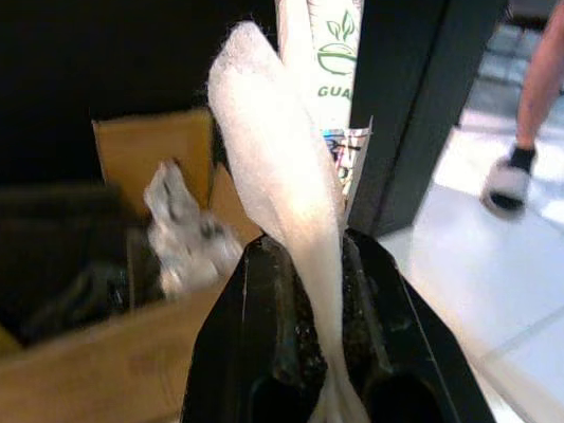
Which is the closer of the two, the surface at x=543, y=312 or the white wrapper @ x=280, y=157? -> The white wrapper @ x=280, y=157.
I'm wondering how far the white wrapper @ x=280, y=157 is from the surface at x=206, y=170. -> 548 millimetres.
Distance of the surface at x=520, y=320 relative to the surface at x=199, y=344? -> 1054 millimetres.
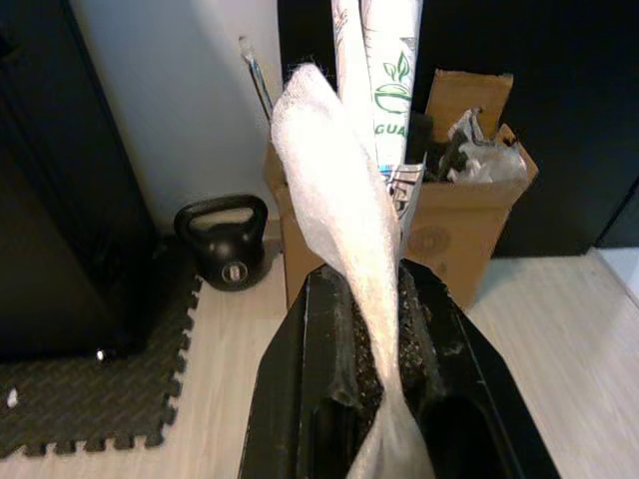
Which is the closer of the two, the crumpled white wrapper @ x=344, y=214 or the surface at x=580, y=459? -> The crumpled white wrapper @ x=344, y=214.
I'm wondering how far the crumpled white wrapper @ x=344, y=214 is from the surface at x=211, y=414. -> 801 millimetres.
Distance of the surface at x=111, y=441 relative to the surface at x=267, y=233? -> 562 millimetres.
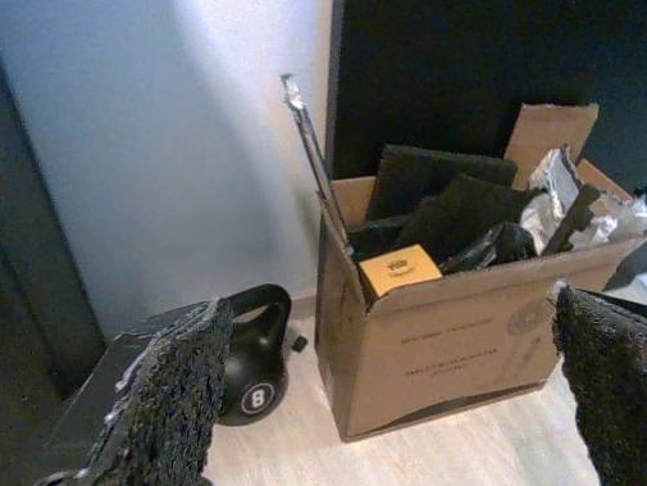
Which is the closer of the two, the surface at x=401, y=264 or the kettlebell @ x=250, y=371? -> The surface at x=401, y=264.
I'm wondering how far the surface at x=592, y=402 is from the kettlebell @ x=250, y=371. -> 766 millimetres.
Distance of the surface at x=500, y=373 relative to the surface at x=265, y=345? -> 393 millimetres.
